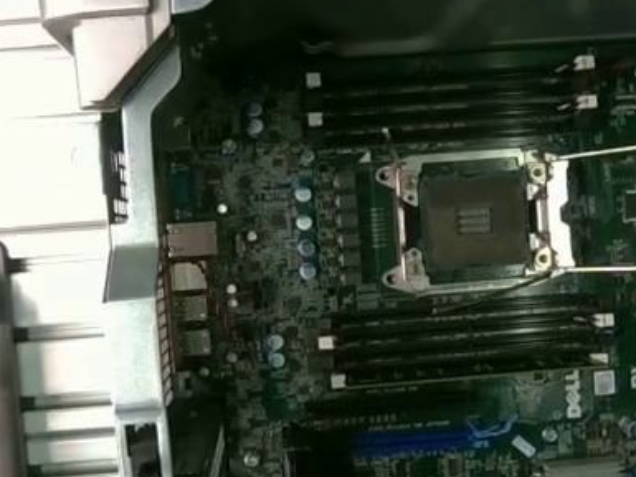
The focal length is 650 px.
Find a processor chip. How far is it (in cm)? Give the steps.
Location: (474, 215)
Endpoints: (424, 220), (528, 213)
Apparent size = √((528 − 424)² + (220 − 213)²) = 104 px
Actual size ≈ 5.7 cm
Depth = focal length × actual size / apparent size = 650 × 5.7 / 104 = 35.6 cm
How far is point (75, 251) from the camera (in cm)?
37.1
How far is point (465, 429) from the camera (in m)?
0.352
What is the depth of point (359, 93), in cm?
34.6
